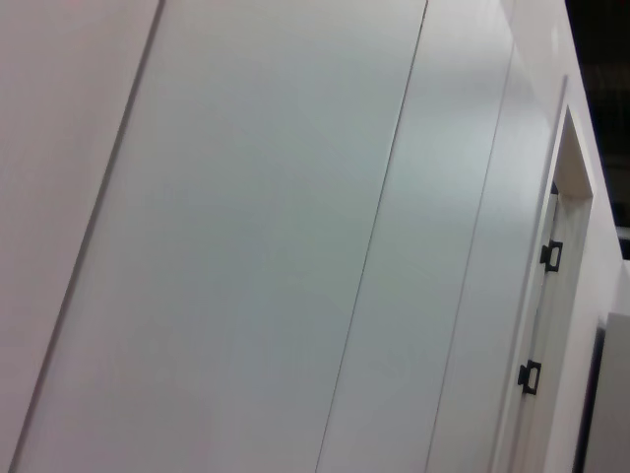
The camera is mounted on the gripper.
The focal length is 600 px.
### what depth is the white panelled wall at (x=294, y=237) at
59.5 cm

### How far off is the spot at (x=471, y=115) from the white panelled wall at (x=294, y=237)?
52.2 cm

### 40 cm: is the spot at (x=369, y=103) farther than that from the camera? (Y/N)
Y

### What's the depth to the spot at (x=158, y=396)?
46.6 cm

